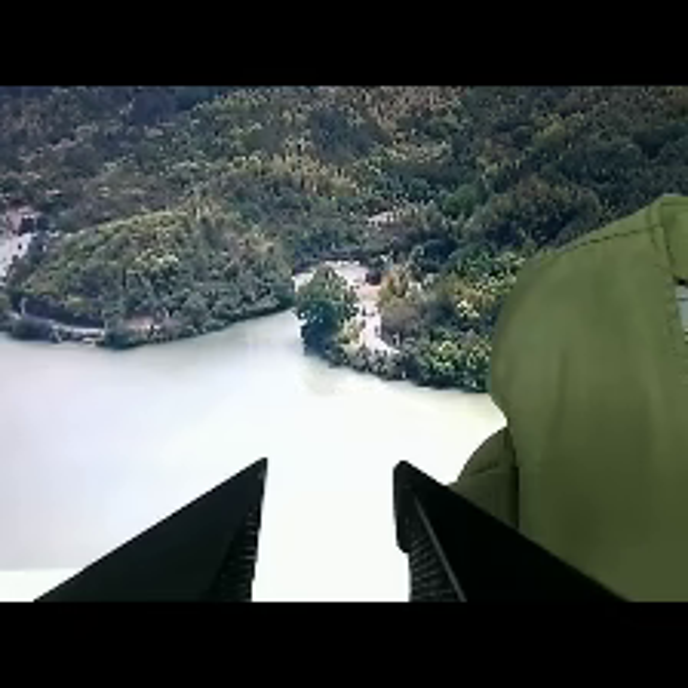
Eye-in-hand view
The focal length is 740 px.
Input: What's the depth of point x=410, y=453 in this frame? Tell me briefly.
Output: The camera depth at point x=410, y=453 is 25.1 centimetres.
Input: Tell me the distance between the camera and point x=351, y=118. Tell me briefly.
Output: The range from the camera to point x=351, y=118 is 33.2 centimetres.
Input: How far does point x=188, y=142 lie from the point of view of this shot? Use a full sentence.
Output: In this image, the depth of point x=188, y=142 is roughly 33.1 centimetres.
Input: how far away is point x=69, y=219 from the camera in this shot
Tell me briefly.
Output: Point x=69, y=219 lies at roughly 31.1 centimetres from the camera.
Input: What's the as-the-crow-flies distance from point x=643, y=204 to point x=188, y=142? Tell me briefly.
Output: Going straight from point x=643, y=204 to point x=188, y=142 covers 19.7 centimetres.
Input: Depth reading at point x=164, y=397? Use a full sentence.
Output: Seen from the camera, point x=164, y=397 lies at a depth of 27.0 centimetres.
